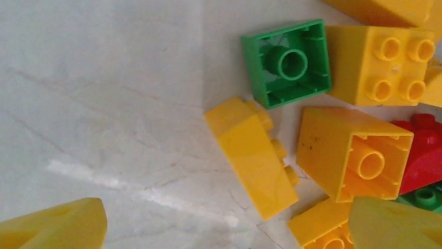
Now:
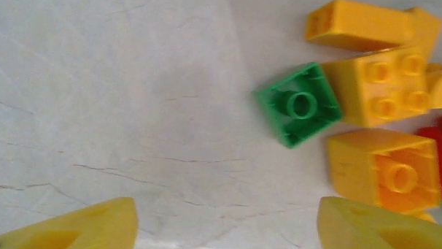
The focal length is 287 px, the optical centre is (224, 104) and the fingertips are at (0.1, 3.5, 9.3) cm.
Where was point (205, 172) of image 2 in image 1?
[165, 113]
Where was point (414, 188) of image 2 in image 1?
[377, 177]
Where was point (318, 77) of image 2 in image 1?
[318, 38]
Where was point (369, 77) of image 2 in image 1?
[376, 50]
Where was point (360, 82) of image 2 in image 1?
[366, 53]
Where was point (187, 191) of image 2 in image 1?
[141, 129]
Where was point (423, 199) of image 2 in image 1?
[382, 189]
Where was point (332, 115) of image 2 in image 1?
[320, 84]
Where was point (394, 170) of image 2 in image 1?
[367, 155]
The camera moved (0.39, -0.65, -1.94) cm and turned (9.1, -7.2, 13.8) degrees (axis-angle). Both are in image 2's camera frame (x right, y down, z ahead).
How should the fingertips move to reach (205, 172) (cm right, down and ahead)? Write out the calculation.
Match in image 1: (165, 113)
Lens distortion: small
Corrected for the turn = (165, 113) rotated by (-9.1, 7.2, -13.8) degrees = (210, 168)
Disparity in x = 210 - 205 = 5 px, too small to triangulate
Estimated depth ≈ 15.6 cm
Right of the camera = (x - centre x) × depth / focal length = (205 - 224) × 15.6 / 287 = -1.0 cm
Down from the camera = (y - centre y) × depth / focal length = (172 - 104) × 15.6 / 287 = 3.7 cm
Offset = (right, down, depth) - fingertips = (-1.0, 3.7, 15.6) - (0.1, 3.5, 9.3) = (-1.1, 0.2, 6.3) cm
Is that point where the fingertips would close? no
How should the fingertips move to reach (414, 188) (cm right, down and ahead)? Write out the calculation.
Match in image 1: (377, 177)
Lens distortion: small
Corrected for the turn = (377, 177) rotated by (-9.1, 7.2, -13.8) degrees = (457, 187)
Disparity in x = 457 - 414 = 43 px
Pixels from centre = 457 - 224 = 233 px
Depth = (focal length × move right - pixels from centre × move ahead) / disparity = (287 × 0.39 - 233 × (-1.94)) / 43 = (111.93 - (-452.02)) / 43 = 563.95 / 43 = 13.1 cm
Right of the camera = (x - centre x) × depth / focal length = (414 - 224) × 13.1 / 287 = 8.7 cm
Down from the camera = (y - centre y) × depth / focal length = (188 - 104) × 13.1 / 287 = 3.8 cm
Offset = (right, down, depth) - fingertips = (8.7, 3.8, 13.1) - (0.1, 3.5, 9.3) = (8.6, 0.3, 3.8) cm
Is that point where the fingertips would close? no
